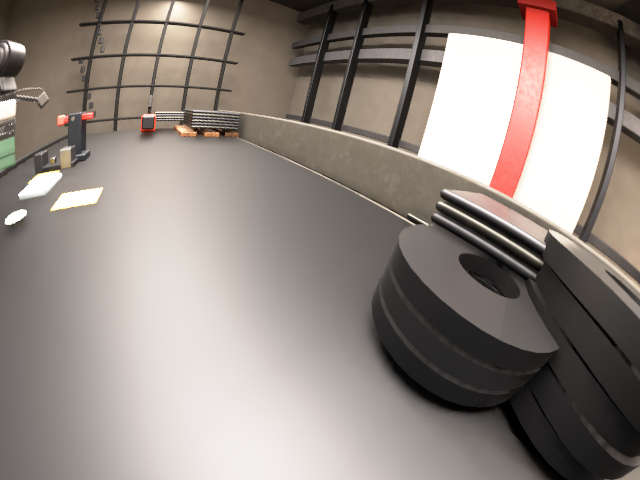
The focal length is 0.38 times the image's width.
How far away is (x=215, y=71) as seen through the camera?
9.839 ft

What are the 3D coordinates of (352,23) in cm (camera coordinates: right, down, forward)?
(51.3, -342.0, 269.6)

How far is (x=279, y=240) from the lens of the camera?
0.39m

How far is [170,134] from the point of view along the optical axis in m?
1.28

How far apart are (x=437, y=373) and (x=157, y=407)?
227 millimetres

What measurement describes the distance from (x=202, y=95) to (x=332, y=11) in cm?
242.7

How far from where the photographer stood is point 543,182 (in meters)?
1.25

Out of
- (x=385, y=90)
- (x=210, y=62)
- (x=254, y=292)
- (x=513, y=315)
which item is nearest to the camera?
(x=513, y=315)

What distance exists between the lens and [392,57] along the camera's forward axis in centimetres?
205.7

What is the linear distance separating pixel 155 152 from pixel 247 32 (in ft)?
12.53

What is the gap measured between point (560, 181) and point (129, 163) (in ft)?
8.28

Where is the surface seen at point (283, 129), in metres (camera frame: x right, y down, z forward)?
(-0.173, -0.523, 1.050)

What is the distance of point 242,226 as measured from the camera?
40.6 centimetres

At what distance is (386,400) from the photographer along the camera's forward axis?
179mm

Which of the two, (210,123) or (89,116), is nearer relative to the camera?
(89,116)

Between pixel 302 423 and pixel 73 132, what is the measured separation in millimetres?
1085

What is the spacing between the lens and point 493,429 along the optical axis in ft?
0.47

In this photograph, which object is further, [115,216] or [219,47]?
[219,47]

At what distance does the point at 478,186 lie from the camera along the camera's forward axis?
0.47 metres

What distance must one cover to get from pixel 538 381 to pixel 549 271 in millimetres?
120

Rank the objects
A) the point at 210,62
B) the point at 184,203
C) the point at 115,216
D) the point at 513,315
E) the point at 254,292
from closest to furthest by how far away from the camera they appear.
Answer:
the point at 513,315
the point at 254,292
the point at 115,216
the point at 184,203
the point at 210,62

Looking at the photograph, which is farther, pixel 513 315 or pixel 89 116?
pixel 89 116

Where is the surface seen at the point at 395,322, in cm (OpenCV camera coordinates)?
(7.0, 7.6, 20.7)
